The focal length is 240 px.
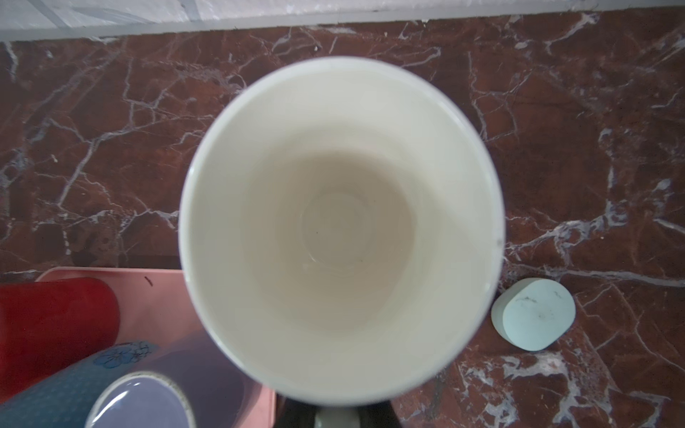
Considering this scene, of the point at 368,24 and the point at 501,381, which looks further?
the point at 368,24

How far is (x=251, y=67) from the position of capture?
0.932 ft

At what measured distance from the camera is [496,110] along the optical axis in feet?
0.808

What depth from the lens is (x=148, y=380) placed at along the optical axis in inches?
5.86

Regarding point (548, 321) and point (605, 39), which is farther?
point (605, 39)

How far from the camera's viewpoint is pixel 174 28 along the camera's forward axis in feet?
1.011

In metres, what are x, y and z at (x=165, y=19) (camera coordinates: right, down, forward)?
(-0.223, -0.244, 0.319)

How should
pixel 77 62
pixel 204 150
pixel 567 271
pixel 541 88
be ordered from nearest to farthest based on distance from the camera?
pixel 204 150, pixel 567 271, pixel 541 88, pixel 77 62

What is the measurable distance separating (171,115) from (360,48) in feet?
0.759

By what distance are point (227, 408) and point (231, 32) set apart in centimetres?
36.4

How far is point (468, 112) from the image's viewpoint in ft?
0.816

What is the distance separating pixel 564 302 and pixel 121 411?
320 millimetres

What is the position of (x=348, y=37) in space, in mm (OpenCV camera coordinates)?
(17, -192, 278)

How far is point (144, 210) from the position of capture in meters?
0.268

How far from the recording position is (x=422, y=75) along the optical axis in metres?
0.260

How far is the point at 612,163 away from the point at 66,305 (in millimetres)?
514

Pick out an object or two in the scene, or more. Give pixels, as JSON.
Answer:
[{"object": "mug", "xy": [341, 222]}]

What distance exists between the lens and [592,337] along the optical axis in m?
0.206
